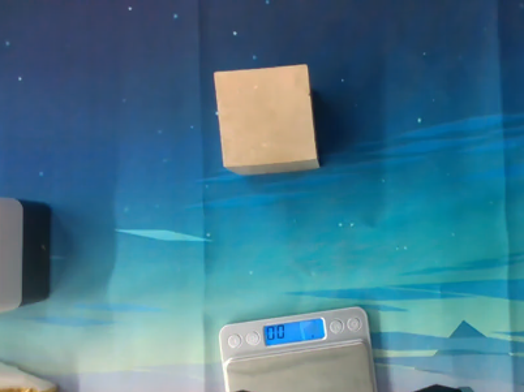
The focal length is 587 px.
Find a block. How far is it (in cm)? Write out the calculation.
Pixel: (269, 118)
Endpoints: (219, 125), (312, 116)
Span in the image = sqrt((312 - 219)**2 + (125 - 116)**2) = 93 px
Physical span ~ 5.9 cm
Depth = focal length * physical span / span in the image = 587 * 5.9 / 93 = 37.2 cm
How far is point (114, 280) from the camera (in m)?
0.424
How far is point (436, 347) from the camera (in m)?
0.428
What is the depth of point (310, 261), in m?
0.427
